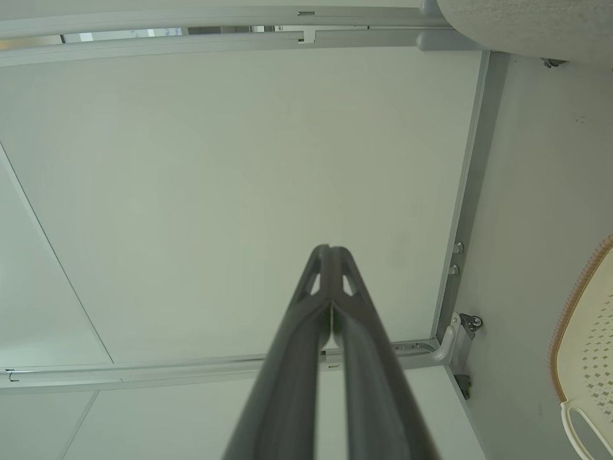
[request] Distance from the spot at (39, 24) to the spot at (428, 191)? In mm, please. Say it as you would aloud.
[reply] Nine hundred eighty-seven millimetres
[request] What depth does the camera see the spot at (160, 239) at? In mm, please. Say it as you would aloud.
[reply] Nine hundred two millimetres
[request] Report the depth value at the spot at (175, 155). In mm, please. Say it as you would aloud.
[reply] Seven hundred ninety-two millimetres
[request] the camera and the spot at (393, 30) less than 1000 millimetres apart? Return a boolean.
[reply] True
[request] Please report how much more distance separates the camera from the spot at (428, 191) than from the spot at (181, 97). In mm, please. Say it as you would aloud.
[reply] One hundred fifteen millimetres
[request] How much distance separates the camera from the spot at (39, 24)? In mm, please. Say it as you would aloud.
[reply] Six hundred sixty millimetres
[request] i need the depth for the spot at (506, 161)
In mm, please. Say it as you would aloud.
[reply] Seven hundred forty millimetres
